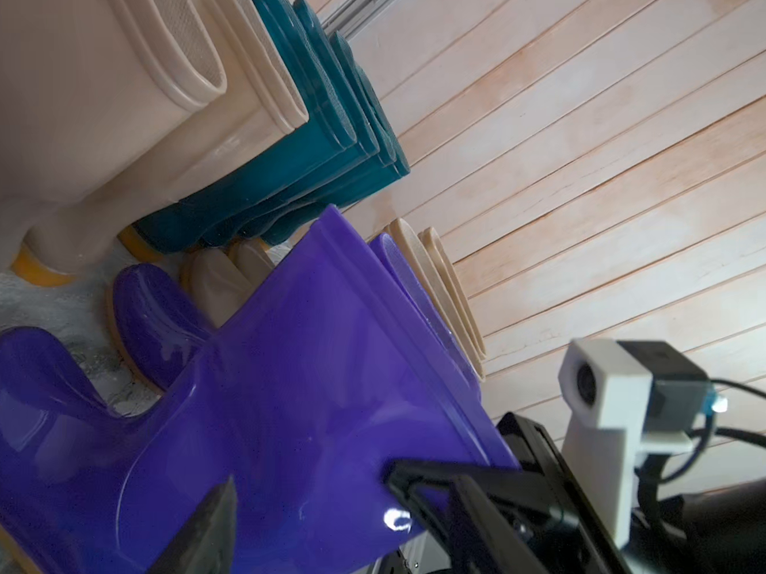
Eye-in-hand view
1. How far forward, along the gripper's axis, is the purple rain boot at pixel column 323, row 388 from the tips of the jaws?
3.4 in
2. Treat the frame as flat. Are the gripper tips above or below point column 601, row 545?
above
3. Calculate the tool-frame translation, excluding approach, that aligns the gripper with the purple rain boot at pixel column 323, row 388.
left 0.4 in, then down 1.8 in
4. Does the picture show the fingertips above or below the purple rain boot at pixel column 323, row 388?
below
